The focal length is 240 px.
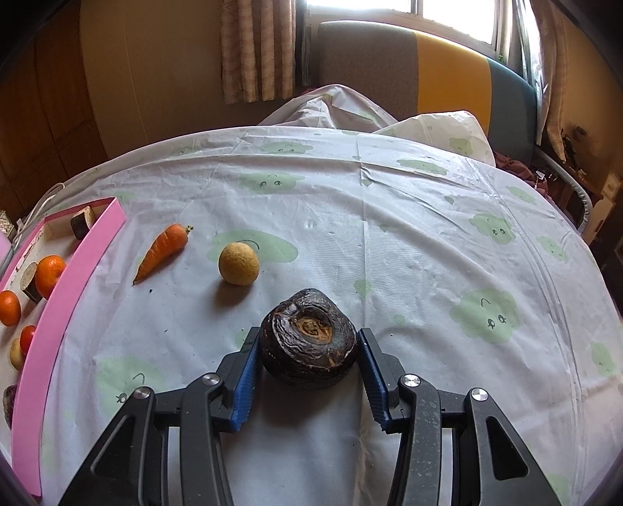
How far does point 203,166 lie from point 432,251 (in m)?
0.270

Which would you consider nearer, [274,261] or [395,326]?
[395,326]

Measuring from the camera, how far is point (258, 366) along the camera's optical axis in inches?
3.99

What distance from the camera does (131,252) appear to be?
0.167 meters

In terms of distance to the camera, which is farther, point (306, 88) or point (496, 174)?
point (306, 88)

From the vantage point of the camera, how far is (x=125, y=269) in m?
0.154

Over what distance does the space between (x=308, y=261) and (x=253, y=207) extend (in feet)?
0.261

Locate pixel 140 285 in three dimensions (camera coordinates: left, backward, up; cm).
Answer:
(12.5, -14.5, -1.0)

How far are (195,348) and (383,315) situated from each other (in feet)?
0.353

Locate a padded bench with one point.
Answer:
(421, 74)

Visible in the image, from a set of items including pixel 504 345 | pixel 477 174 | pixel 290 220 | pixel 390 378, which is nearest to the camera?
pixel 390 378

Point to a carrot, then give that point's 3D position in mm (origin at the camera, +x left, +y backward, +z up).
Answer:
(160, 251), at (111, -153, 15)

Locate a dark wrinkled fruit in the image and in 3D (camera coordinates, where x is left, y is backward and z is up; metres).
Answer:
(308, 338), at (0.001, -0.099, -0.028)

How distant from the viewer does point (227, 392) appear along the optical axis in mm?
70

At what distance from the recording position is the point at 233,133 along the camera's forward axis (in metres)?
0.315

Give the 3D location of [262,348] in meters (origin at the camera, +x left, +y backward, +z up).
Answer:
(0.021, -0.101, -0.034)

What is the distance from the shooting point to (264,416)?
0.095 meters

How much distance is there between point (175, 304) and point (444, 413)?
154mm

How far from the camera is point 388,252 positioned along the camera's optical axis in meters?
0.164

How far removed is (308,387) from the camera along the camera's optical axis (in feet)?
0.321

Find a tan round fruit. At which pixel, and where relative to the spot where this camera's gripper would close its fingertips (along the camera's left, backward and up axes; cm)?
(238, 264), offset (4.2, -0.6, 4.1)
